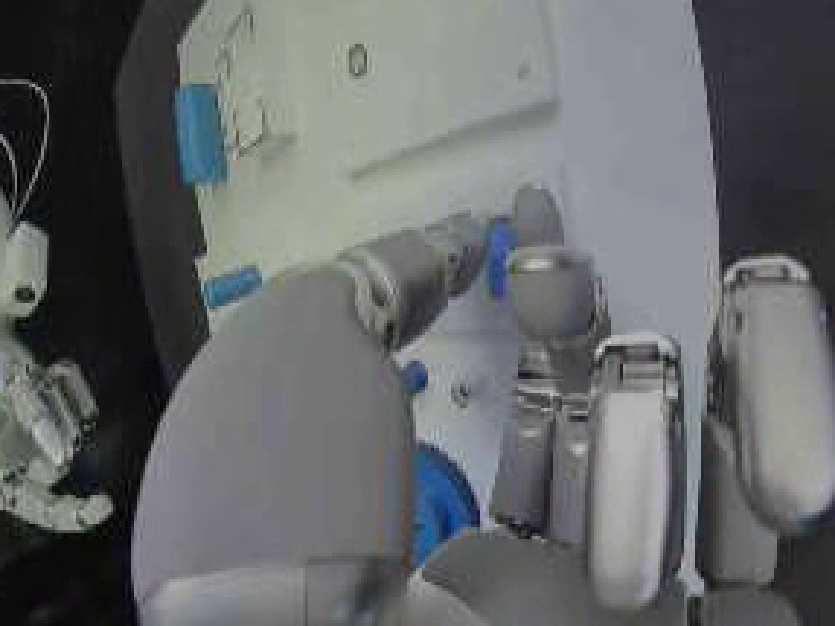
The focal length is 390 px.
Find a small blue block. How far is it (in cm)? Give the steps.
Position in the image: (196, 103)
Edges: (193, 84), (205, 182)
Apparent size = √((205 − 193)² + (182 − 84)²) = 99 px
True size ≈ 6.3 cm
Distance from the camera = focal length × true size ÷ apparent size = 390 × 6.3 ÷ 99 = 24.8 cm
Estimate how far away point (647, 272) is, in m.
0.137
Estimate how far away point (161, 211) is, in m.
0.392
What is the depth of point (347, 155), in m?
0.187
